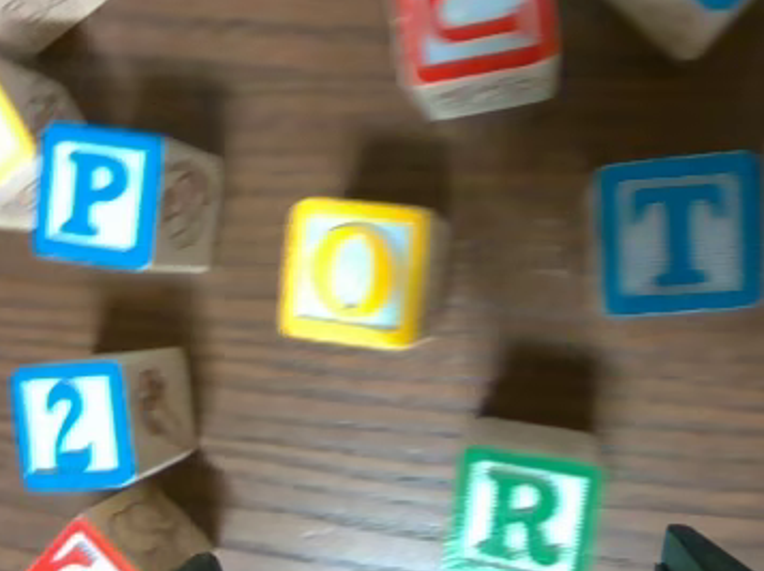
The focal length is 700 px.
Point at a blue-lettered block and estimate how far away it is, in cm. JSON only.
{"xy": [675, 204], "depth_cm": 13.5}
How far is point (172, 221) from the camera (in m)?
0.161
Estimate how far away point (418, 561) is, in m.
0.182
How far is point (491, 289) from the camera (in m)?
0.173
